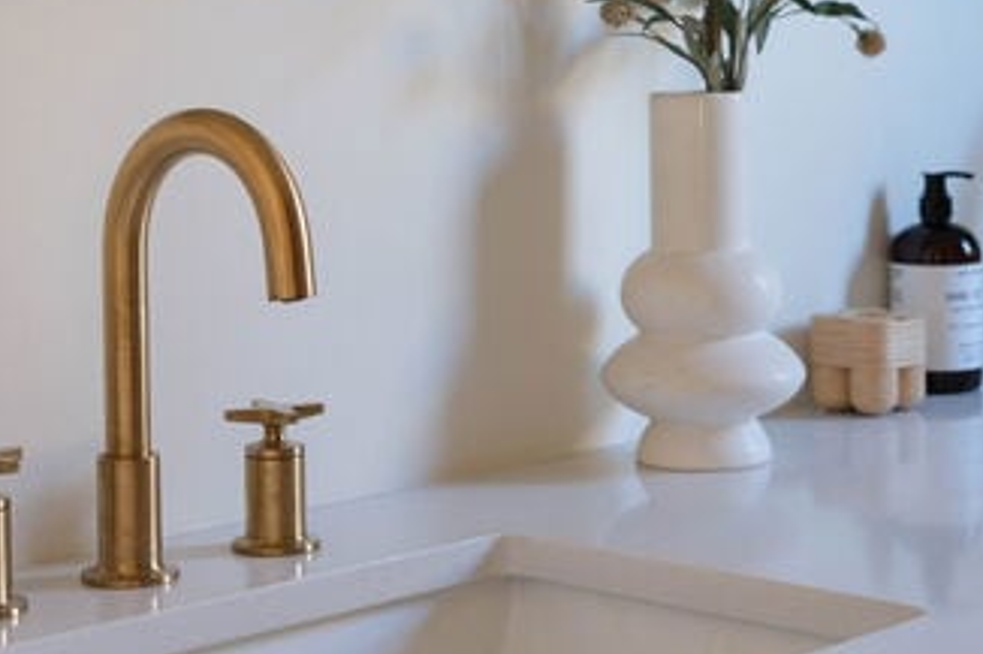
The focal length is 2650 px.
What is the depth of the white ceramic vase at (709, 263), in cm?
182.4
